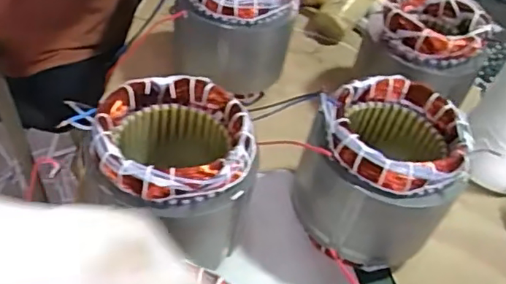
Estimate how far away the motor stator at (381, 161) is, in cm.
56.6
